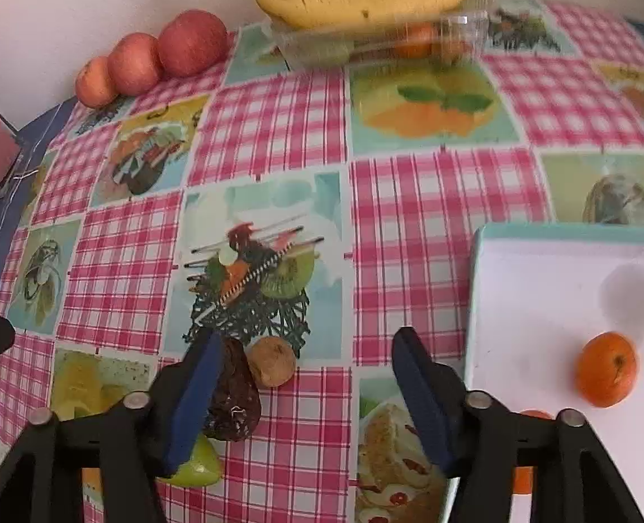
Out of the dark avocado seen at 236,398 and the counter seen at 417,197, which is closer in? The dark avocado
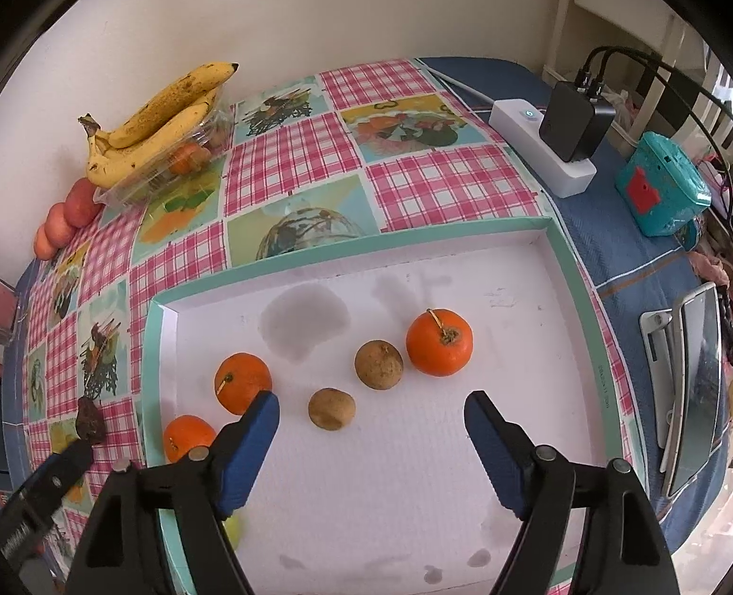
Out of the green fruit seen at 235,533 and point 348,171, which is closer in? The green fruit seen at 235,533
